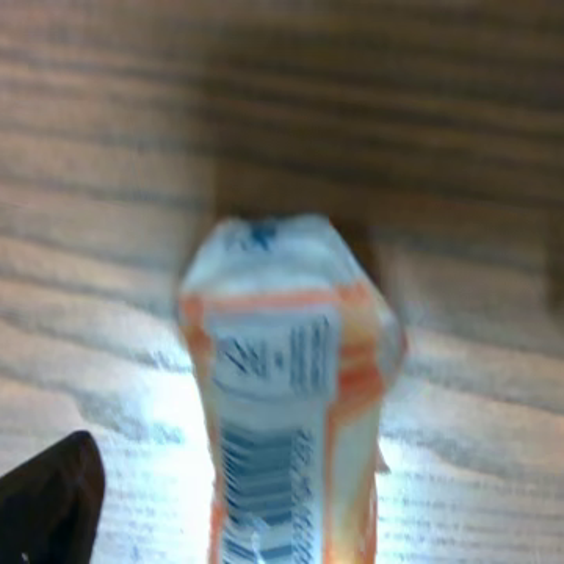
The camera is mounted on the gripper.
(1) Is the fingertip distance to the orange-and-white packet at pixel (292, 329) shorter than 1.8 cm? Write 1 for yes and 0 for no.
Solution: 0
